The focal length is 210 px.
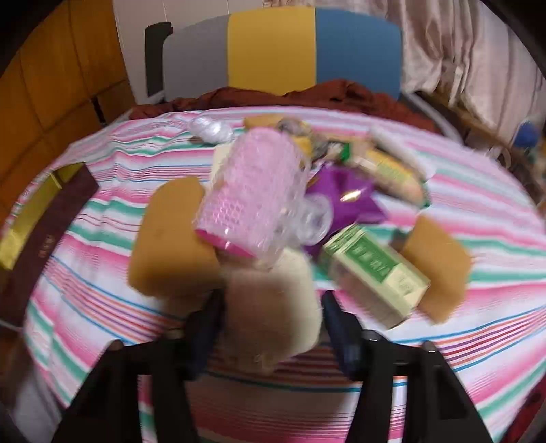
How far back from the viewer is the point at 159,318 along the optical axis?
0.130 metres

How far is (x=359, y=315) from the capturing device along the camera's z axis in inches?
5.05

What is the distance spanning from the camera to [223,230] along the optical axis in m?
0.090

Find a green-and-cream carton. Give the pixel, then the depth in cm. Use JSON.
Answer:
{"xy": [375, 273], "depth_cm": 11.5}

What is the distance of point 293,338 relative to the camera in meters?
0.093

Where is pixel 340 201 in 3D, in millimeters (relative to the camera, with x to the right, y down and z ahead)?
(50, -28, 147)

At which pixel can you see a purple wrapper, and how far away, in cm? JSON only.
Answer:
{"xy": [344, 194], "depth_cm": 16.1}

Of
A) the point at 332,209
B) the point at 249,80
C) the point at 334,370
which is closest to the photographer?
the point at 334,370

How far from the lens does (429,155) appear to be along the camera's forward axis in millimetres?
253

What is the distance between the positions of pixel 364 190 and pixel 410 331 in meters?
0.120

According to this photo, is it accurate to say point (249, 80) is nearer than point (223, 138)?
No

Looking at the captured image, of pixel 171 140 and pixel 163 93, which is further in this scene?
pixel 163 93

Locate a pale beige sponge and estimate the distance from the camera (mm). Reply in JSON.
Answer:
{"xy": [273, 307], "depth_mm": 99}

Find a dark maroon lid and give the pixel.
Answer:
[51, 238]

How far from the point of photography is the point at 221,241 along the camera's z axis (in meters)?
0.093

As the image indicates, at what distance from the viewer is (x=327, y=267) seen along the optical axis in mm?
140

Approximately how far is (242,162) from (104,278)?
0.547 ft

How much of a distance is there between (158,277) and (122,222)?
0.137m

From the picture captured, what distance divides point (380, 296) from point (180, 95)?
3.747 feet

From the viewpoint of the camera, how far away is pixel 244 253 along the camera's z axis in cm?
9.3

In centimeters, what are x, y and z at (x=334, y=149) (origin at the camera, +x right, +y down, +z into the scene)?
(7.3, -10.4, 22.3)
